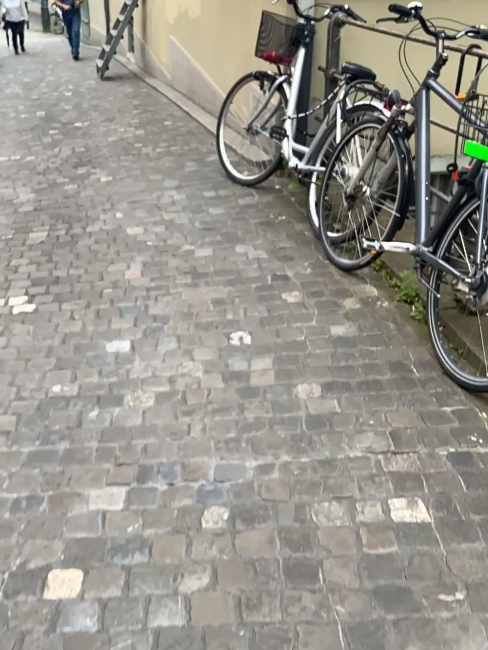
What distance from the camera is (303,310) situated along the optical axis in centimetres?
332

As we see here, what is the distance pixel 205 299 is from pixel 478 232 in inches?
46.7

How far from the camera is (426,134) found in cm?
309

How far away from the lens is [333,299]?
342 cm

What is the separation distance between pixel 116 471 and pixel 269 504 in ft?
1.55

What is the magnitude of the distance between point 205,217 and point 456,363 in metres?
1.99

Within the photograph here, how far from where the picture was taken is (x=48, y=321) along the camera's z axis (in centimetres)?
328

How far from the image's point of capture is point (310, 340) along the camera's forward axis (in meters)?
3.07

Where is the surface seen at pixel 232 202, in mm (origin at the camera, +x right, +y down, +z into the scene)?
(-70, -720, 4664)

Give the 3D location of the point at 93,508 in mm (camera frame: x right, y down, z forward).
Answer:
(-410, 500, 2208)

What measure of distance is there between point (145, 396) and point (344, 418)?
669mm

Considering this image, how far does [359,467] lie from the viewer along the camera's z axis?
7.70 feet

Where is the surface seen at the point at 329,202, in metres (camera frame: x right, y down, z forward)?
(0.46, -0.67, 4.34)

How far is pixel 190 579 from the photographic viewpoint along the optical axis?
1965 millimetres

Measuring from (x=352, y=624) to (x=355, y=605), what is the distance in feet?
0.18

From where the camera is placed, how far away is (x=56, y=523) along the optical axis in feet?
7.08

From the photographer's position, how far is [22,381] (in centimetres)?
284
